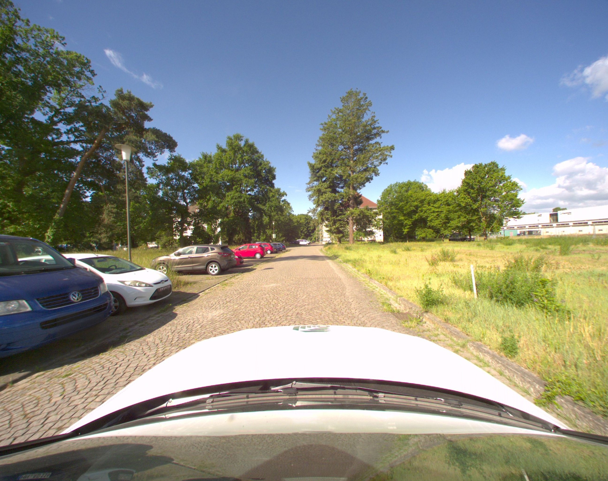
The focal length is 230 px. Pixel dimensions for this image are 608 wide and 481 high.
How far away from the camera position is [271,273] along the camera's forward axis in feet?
36.6

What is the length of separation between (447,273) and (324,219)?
3636cm

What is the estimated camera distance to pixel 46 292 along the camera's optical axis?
330 cm

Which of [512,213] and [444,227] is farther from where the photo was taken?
[444,227]

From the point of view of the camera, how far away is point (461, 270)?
9.46 metres

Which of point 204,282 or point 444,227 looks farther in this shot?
point 444,227

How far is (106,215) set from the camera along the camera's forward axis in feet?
84.0

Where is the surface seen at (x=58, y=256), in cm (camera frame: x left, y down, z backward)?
(487, 33, -445)

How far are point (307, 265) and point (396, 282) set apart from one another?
725 centimetres

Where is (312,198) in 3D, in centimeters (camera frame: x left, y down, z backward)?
(-89, -869, -4970)

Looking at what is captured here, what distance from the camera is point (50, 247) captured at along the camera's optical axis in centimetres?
447

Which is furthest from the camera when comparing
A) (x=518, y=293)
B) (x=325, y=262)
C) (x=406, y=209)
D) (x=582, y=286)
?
(x=406, y=209)

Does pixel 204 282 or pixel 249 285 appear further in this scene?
pixel 204 282

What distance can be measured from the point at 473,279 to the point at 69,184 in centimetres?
4293

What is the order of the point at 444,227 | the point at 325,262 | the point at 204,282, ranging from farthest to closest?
the point at 444,227 > the point at 325,262 > the point at 204,282

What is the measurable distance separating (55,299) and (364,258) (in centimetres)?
1494

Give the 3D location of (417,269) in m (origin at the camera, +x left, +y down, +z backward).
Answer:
(-4.95, 1.37, -10.28)

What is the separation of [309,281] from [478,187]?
33174 mm

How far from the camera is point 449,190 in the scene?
142ft

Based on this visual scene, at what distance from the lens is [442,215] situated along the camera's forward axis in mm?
41398

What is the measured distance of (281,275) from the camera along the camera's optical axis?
1025cm

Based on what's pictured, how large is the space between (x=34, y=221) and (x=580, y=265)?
44183 millimetres

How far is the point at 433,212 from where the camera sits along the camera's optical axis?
4259 centimetres
